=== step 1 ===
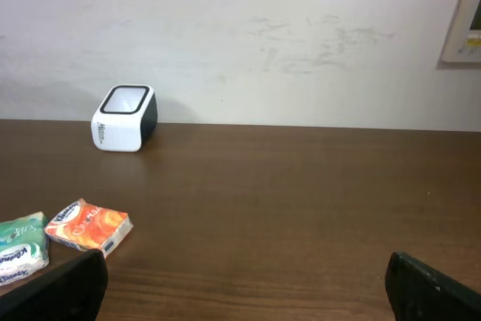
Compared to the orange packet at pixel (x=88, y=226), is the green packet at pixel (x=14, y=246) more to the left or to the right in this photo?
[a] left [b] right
a
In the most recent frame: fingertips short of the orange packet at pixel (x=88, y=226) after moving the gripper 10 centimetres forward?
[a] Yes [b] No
a
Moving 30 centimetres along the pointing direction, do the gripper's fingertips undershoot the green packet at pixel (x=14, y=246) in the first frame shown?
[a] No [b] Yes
a
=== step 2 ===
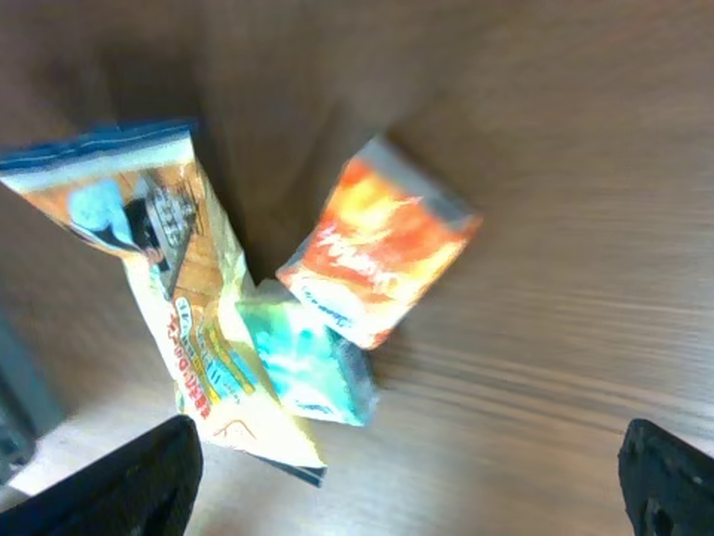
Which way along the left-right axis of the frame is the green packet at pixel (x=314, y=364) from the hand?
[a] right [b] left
b
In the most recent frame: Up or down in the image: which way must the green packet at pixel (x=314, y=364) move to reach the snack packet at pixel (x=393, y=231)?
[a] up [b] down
a
